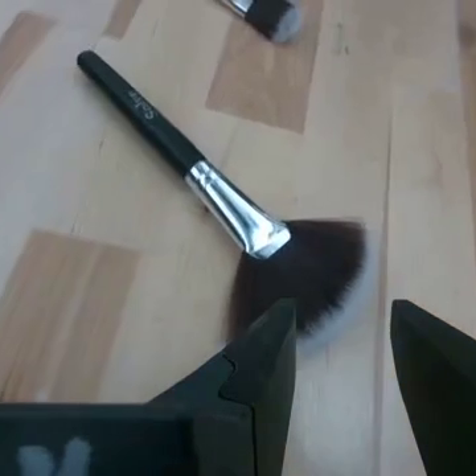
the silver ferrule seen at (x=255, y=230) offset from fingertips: Left: 2.8 cm, up: 0.3 cm, forward: 5.5 cm.
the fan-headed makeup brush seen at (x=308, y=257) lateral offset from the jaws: Left: 0.8 cm.
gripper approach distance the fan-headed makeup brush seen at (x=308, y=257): 5.7 cm.
